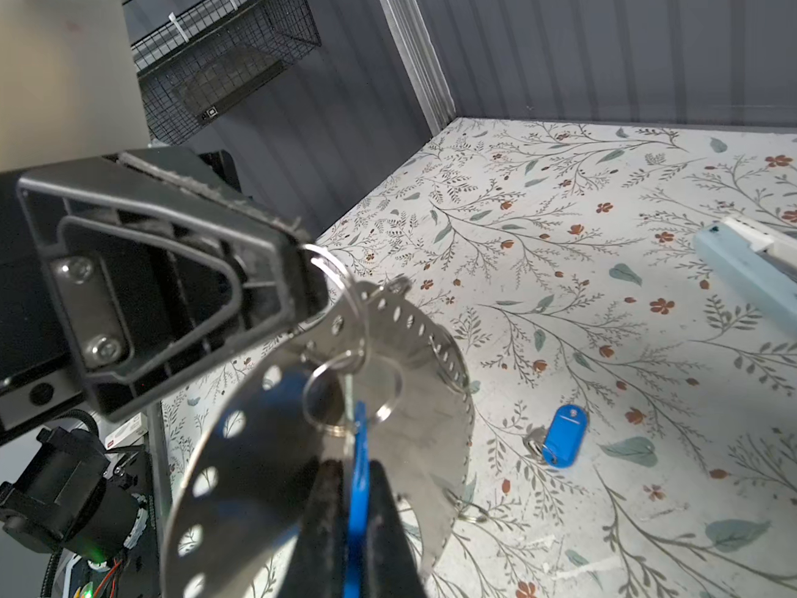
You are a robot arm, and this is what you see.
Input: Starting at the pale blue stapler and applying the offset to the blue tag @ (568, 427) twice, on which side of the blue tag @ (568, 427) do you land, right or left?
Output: left
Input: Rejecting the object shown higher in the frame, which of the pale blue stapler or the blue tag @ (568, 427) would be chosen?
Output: the blue tag
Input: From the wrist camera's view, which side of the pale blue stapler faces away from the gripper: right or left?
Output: right
